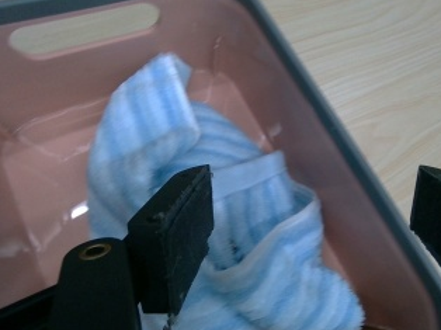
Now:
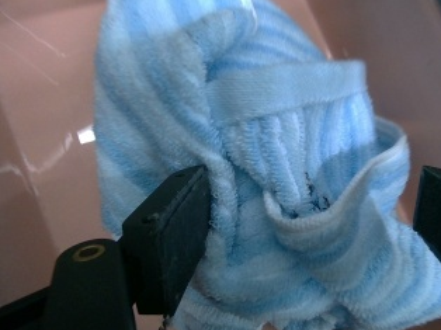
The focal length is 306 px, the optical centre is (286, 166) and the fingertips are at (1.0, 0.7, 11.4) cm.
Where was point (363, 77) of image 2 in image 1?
[279, 163]
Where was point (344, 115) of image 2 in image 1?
[264, 194]
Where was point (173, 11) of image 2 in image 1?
[139, 136]
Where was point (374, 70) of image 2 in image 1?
[294, 152]
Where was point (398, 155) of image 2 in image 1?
[304, 217]
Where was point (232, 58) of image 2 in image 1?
[177, 163]
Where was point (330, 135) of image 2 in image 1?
[253, 209]
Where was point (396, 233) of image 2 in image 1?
[308, 275]
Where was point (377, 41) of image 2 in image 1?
[292, 133]
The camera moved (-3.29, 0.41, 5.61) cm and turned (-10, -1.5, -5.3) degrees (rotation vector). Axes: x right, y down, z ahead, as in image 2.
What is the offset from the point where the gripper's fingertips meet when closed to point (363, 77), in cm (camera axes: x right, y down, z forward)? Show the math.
Match in image 1: (279, 163)
Lens distortion: small
Corrected for the turn = (279, 163) rotated by (10, 1.5, 5.3) degrees = (290, 109)
Parallax in x = 290 - 363 = -73 px
Pixels from centre = 290 - 286 = 4 px
Depth = (focal length * move right - pixels from centre * move ahead) / parallax = (306 * (-3.29) - 4 * 5.61) / (-73) = (-1006.74 - 22.44) / (-73) = -1029.18 / (-73) = 14.1 cm
Right of the camera = (x - centre x) * depth / focal length = (363 - 286) * 14.1 / 306 = 3.5 cm
Down from the camera = (y - centre y) * depth / focal length = (77 - 166) * 14.1 / 306 = -4.1 cm
From the fingertips = (right, down, depth) - fingertips = (3.5, -4.1, 14.1) - (1.0, 0.7, 11.4) = (2.5, -4.8, 2.7) cm
Would the fingertips close on that exact spot? no
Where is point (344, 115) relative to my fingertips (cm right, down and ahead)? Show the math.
Match in image 1: (264, 194)
Lens distortion: small
Corrected for the turn = (264, 194) rotated by (10, 1.5, 5.3) degrees = (272, 139)
Parallax in x = 272 - 344 = -72 px
Pixels from centre = 272 - 286 = -14 px
Depth = (focal length * move right - pixels from centre * move ahead) / parallax = (306 * (-3.29) - (-14) * 5.61) / (-72) = (-1006.74 - (-78.54)) / (-72) = -928.2 / (-72) = 12.9 cm
Right of the camera = (x - centre x) * depth / focal length = (344 - 286) * 12.9 / 306 = 2.4 cm
Down from the camera = (y - centre y) * depth / focal length = (115 - 166) * 12.9 / 306 = -2.1 cm
From the fingertips = (right, down, depth) - fingertips = (2.4, -2.1, 12.9) - (1.0, 0.7, 11.4) = (1.4, -2.8, 1.5) cm
Would the fingertips close on that exact spot? no
